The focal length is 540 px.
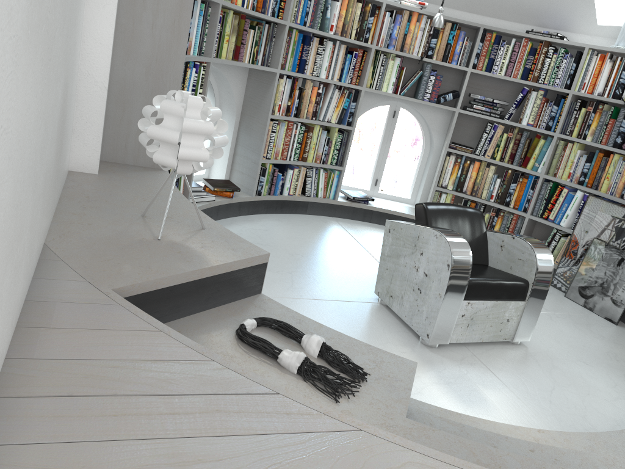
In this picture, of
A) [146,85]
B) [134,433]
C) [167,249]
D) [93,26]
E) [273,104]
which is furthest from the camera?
[273,104]

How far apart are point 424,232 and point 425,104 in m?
2.27

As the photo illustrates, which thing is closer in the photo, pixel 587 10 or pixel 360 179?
pixel 587 10

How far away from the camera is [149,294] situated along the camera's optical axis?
167 cm

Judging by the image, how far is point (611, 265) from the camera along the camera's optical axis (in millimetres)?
4347

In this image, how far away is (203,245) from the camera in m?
2.01

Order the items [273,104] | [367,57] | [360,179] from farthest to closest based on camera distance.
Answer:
1. [360,179]
2. [367,57]
3. [273,104]

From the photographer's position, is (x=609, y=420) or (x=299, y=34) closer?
(x=609, y=420)

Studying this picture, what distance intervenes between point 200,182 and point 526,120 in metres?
3.03

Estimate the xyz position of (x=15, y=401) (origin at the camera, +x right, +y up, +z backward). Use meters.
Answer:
(-0.57, -0.35, -1.04)

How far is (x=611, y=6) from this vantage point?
4652 millimetres

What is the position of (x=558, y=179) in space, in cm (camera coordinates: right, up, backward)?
(219, 34, -483)

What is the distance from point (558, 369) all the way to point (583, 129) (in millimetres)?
2381

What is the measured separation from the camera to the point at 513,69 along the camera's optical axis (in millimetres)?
4943

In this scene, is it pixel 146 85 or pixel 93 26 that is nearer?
pixel 93 26

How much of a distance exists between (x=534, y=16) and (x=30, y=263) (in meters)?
4.93

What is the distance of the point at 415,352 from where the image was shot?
3068 mm

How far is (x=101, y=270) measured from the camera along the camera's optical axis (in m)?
1.64

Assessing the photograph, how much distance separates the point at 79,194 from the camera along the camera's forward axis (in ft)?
7.36

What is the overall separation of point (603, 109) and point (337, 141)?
231cm

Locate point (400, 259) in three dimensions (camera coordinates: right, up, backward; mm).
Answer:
(555, -260, -3430)

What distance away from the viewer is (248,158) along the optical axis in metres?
4.76

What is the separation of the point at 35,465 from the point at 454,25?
16.1 ft
